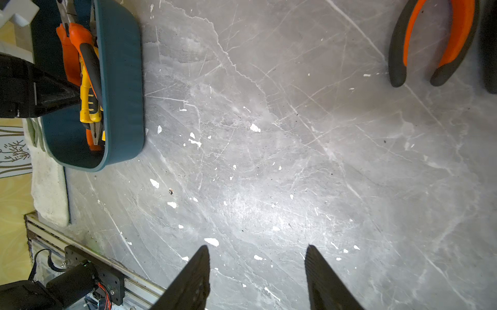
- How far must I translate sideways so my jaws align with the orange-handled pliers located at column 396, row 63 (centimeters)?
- From here, 12.9 cm to the right.
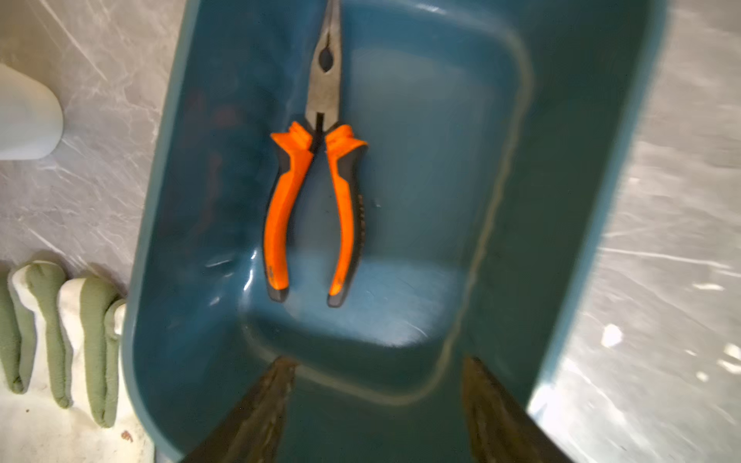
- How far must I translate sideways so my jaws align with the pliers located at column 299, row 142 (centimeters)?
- From here, 4.0 cm to the left.
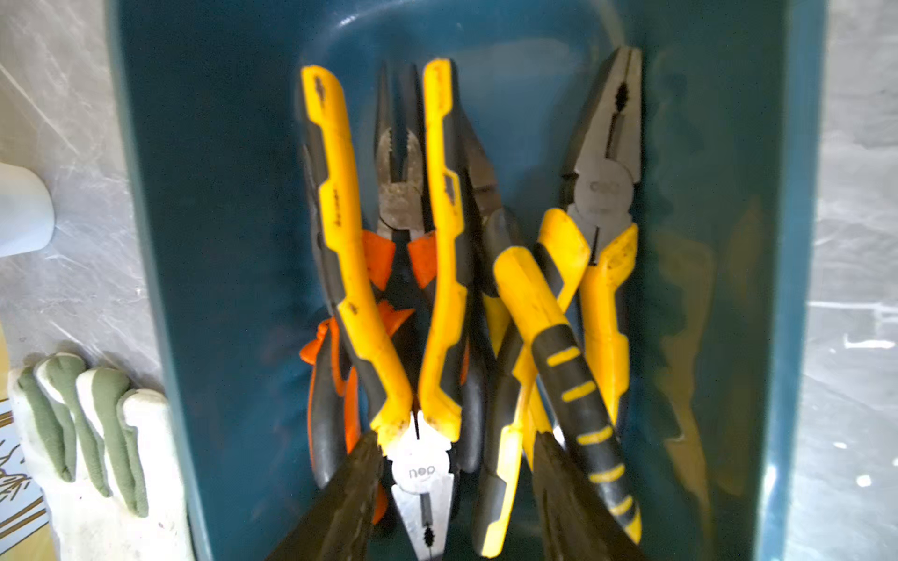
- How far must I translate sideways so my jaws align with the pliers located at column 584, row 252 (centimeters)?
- From here, 4.5 cm to the right.
